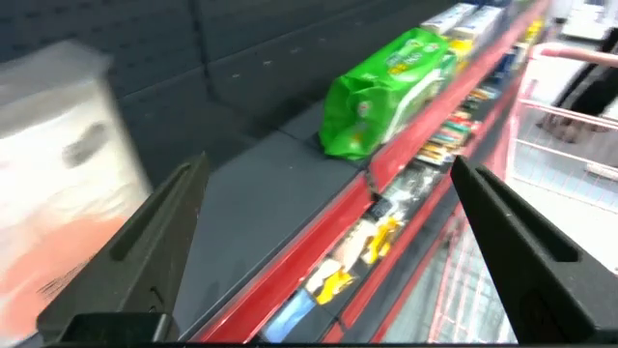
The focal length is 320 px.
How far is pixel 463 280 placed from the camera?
1.272 metres

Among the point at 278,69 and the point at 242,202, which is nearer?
the point at 242,202

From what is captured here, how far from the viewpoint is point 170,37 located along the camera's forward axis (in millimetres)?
451

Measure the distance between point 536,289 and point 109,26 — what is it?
0.494 metres

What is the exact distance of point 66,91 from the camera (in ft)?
0.643

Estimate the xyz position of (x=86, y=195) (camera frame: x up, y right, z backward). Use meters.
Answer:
(-0.012, -0.169, -0.243)

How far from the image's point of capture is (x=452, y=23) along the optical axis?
0.616 m

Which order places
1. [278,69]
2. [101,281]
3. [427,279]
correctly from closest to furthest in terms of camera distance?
[101,281]
[278,69]
[427,279]

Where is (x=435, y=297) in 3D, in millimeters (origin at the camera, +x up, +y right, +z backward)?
(-462, 500, -1248)

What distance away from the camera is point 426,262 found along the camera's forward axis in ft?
4.145

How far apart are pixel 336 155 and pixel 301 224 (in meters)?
0.105

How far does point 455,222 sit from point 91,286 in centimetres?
149.9

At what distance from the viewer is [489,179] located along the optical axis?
4.45 inches

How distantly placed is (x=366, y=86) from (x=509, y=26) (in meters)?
0.646

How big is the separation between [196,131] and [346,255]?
437mm

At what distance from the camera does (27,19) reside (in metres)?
0.345

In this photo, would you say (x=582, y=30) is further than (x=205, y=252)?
Yes

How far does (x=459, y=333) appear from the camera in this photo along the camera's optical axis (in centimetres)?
113.2

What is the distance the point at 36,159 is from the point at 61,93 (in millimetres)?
51

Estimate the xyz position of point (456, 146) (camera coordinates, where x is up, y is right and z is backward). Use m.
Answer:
(0.108, 0.490, -1.047)

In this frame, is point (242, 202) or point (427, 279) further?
point (427, 279)

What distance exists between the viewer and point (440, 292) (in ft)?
3.753

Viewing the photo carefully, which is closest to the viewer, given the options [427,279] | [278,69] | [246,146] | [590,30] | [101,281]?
[101,281]
